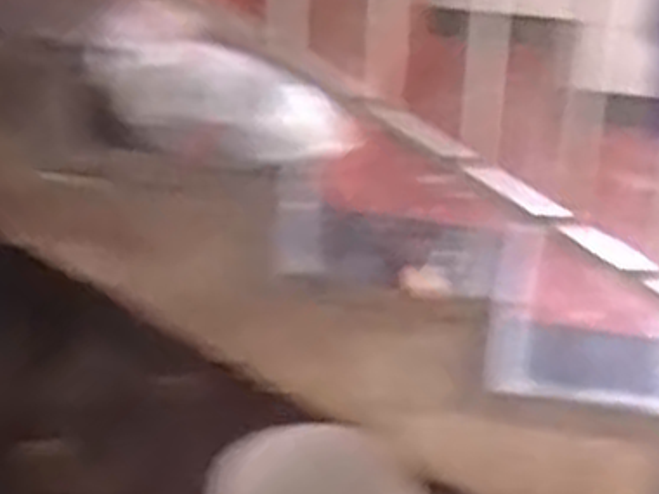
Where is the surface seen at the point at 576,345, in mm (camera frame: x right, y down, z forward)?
(342, 137, 1737)

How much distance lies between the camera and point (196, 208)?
1698 millimetres

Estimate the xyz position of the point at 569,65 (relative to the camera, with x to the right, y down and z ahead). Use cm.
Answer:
(31.8, -24.1, 166.3)

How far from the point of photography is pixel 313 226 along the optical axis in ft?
5.533

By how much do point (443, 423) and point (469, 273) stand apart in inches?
8.30

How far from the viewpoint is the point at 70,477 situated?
2.038 m

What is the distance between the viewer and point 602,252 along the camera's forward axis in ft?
5.551

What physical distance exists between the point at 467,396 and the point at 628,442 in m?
0.238

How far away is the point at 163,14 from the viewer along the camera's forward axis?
168.0 cm

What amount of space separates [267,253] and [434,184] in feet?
1.046

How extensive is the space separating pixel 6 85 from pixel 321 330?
525mm

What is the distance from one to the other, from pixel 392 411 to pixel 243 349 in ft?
0.736

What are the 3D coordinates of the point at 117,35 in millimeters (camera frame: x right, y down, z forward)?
(-272, -272, 1660)

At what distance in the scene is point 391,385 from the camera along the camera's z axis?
1.743m

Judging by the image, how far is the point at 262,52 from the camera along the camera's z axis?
1706mm

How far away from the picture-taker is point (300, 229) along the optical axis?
1.691 meters

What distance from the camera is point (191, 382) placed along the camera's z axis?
2179mm

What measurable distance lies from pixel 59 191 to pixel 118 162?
0.397 ft
